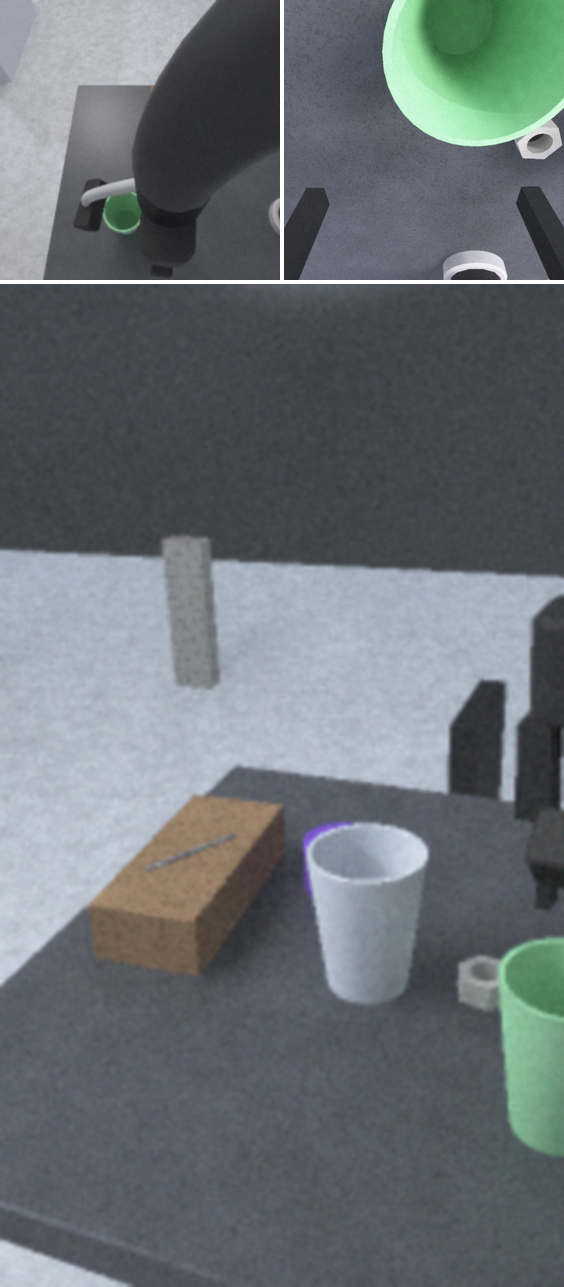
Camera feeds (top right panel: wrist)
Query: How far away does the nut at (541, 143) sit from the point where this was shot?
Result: 8.1 inches
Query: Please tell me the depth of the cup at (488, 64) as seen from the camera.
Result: 5.5 inches
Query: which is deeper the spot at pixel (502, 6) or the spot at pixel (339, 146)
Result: the spot at pixel (339, 146)
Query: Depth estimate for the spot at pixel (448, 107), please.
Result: 4.4 inches
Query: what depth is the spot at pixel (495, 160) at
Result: 8.9 inches
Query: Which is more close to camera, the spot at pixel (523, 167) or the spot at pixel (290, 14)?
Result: the spot at pixel (290, 14)
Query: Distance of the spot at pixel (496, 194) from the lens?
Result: 10.0 inches
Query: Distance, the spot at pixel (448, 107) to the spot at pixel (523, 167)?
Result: 6.0 inches
